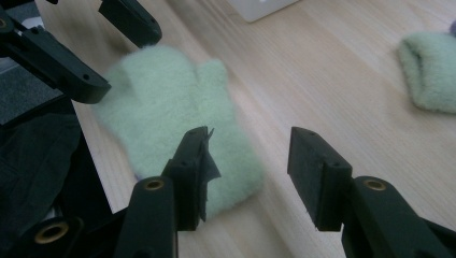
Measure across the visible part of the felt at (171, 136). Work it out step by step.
Actual size ≈ 6.1 cm
Opposite edges: (131, 164), (228, 98)
Size in pixels = √((228 − 131)² + (164 − 98)²) = 117 px
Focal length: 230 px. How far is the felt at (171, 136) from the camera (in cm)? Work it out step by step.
Distance = focal length × actual size ÷ size in pixels = 230 × 6.1 ÷ 117 = 12.0 cm
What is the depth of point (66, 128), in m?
0.243
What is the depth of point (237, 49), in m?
0.177
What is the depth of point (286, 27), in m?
0.183
